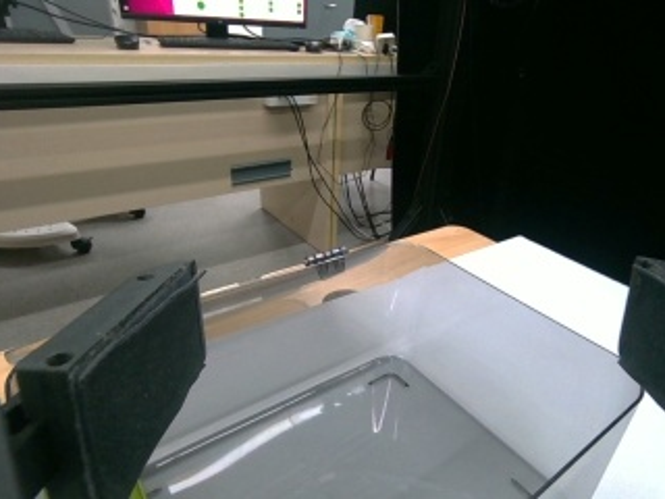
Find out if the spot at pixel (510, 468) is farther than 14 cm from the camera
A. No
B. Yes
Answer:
B. Yes
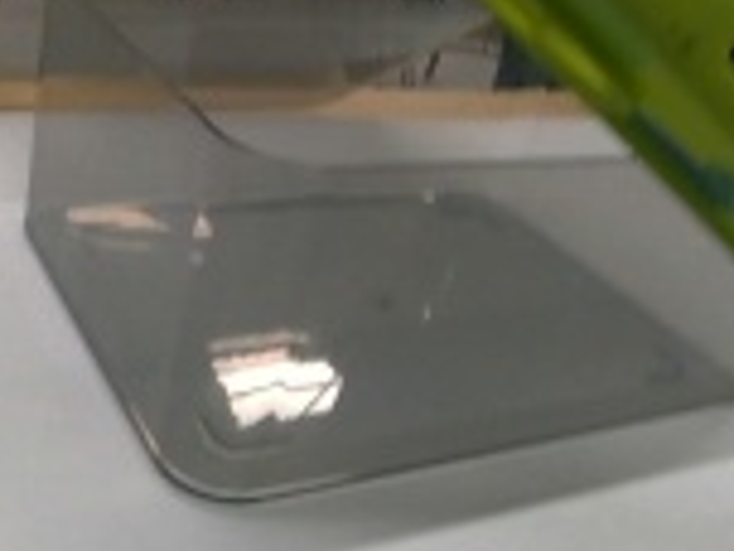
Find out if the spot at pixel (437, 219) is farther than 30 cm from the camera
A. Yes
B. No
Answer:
B. No
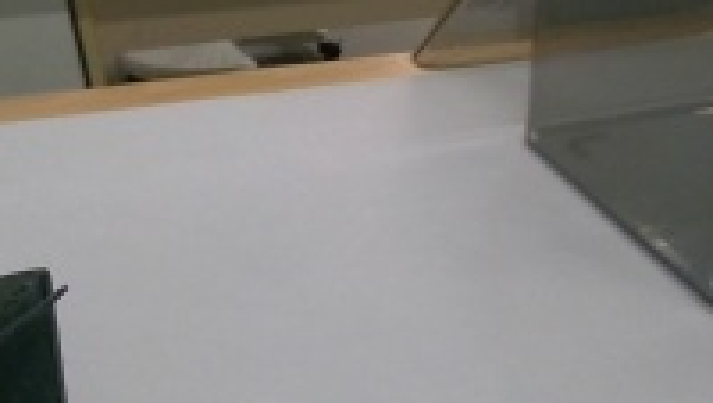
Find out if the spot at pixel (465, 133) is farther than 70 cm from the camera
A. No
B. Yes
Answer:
A. No
